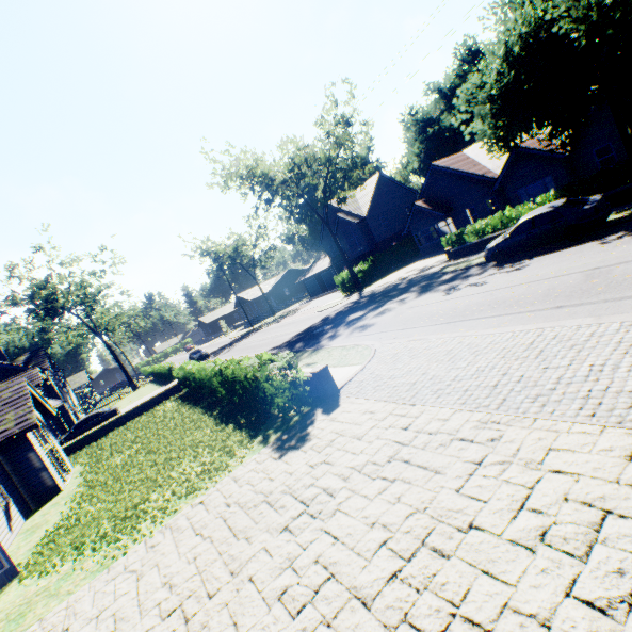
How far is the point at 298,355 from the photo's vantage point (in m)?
18.0

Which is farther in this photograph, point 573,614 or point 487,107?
point 487,107

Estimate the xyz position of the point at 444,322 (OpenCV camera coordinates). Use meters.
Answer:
(4.50, 0.22, 11.91)

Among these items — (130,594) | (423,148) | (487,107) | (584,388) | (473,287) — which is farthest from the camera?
(423,148)

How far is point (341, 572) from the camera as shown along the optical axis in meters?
4.40

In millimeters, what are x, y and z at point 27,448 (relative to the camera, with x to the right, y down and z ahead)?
(-12470, 5699, 14682)

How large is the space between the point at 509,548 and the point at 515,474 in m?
1.10

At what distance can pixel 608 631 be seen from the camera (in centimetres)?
273

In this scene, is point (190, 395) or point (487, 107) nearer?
point (487, 107)

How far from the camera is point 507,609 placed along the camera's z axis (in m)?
3.19

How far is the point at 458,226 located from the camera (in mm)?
32858

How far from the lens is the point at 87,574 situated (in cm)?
733

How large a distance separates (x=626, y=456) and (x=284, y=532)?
4.89 metres

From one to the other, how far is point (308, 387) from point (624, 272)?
29.5 feet

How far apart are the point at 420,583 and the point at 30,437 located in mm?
17719

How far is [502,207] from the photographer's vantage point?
29101 millimetres

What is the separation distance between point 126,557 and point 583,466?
8.58 metres

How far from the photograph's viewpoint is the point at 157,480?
1078 cm

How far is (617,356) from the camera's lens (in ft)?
18.8

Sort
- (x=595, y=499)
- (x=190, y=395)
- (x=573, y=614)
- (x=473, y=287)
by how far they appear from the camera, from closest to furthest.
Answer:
(x=573, y=614)
(x=595, y=499)
(x=473, y=287)
(x=190, y=395)

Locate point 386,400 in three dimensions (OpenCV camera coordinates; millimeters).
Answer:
(1733, 2069, 8411)

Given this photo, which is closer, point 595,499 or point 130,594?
point 595,499

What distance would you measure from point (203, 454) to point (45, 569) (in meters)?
4.36
